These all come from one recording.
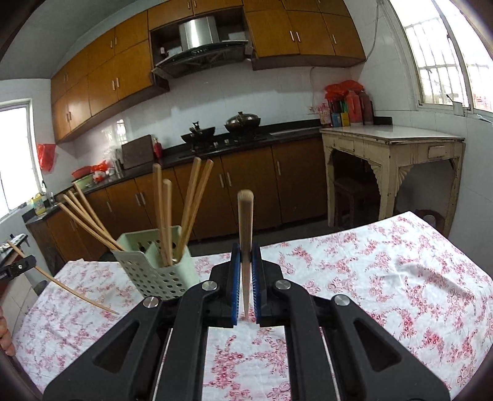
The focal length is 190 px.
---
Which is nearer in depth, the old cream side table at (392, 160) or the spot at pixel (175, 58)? The old cream side table at (392, 160)
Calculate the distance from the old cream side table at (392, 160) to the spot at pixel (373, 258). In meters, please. 0.488 m
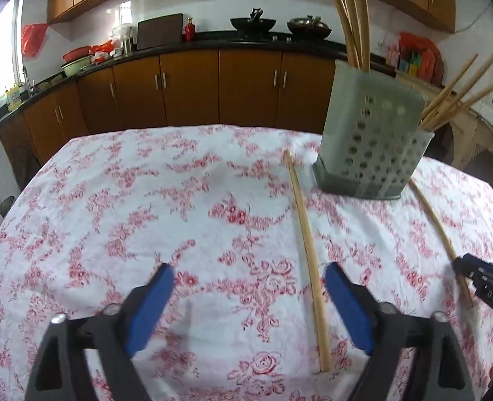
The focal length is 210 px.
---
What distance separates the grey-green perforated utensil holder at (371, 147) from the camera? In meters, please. 0.185 m
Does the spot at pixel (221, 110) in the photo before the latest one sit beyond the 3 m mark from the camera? No
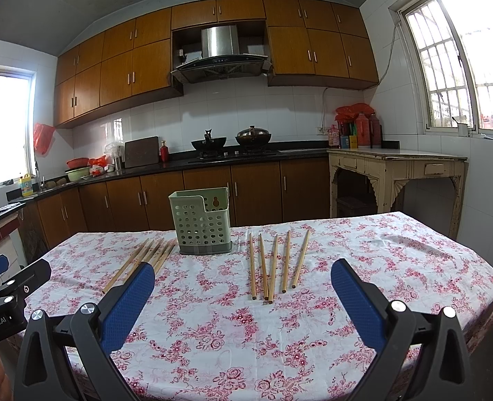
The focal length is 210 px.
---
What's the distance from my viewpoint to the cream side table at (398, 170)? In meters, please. 0.804 m
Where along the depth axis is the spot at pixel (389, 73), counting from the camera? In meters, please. 1.389 m
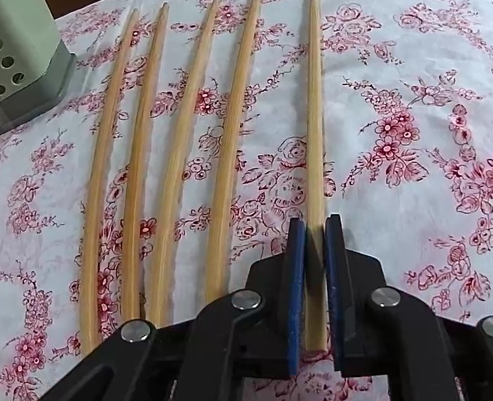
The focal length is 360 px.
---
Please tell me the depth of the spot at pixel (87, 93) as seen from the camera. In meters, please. 0.212 m
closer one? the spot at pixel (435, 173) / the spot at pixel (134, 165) The spot at pixel (435, 173)
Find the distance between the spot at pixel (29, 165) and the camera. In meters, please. 0.191 m
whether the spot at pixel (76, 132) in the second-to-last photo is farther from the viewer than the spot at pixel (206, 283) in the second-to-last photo Yes
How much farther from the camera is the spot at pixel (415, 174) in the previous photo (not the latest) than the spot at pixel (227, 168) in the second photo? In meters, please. 0.548 m
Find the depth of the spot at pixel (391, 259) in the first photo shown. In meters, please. 0.296 m
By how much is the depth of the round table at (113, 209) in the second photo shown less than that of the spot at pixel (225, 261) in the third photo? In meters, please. 0.241 m
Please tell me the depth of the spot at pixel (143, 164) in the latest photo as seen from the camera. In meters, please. 0.167 m
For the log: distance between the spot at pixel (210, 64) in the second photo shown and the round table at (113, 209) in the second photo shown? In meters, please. 1.214 m
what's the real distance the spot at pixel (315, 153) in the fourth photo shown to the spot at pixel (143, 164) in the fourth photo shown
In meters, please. 0.081 m
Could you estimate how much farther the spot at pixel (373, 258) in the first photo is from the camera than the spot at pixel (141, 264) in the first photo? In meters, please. 0.062 m
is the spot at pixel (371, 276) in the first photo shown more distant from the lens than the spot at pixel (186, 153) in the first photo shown No
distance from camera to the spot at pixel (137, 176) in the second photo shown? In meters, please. 0.245 m
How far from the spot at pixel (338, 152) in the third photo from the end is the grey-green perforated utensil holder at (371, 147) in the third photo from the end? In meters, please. 0.037 m
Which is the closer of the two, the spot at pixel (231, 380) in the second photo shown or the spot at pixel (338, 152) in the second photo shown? The spot at pixel (231, 380) in the second photo shown
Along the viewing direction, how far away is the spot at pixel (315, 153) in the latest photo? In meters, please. 0.146 m
